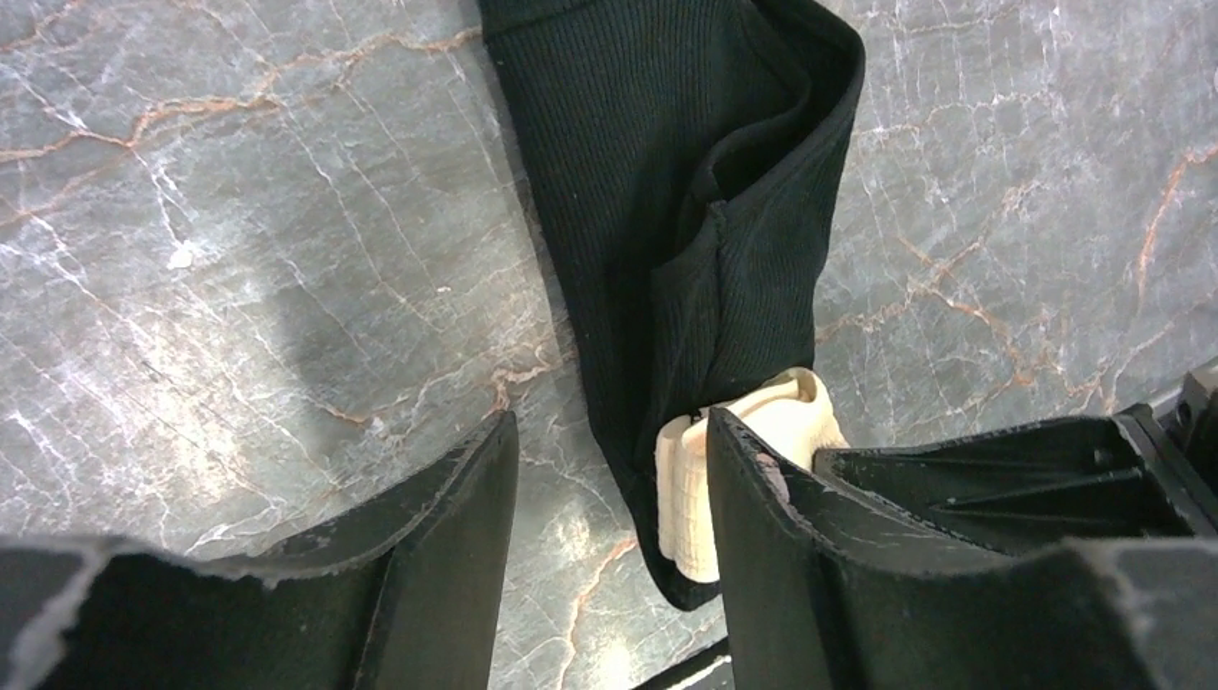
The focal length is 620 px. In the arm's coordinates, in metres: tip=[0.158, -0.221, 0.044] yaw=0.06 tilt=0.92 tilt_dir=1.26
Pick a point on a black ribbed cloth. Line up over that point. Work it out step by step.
Black ribbed cloth: at (682, 99)
Going straight down, the gripper lands at: (559, 405)
Error right in the picture ≈ 0.034 m
Error up in the picture ≈ 0.088 m
Picture right, in the arm's axes = (cos(yaw), sin(yaw)) = (cos(0.06), sin(0.06)) = (0.998, 0.060)
Picture up, in the arm's axes = (-sin(yaw), cos(yaw)) = (-0.060, 0.998)
Move = error right × picture right + error up × picture up = 0.034 × (0.998, 0.060) + 0.088 × (-0.060, 0.998) = (0.029, 0.090) m
New position = tip + move = (0.158, -0.221) + (0.029, 0.090) = (0.187, -0.131) m
Length of the move = √(0.029² + 0.090²) = 0.095 m
Already lined up (within 0.02 m)? 0.095 ≥ 0.02, so no
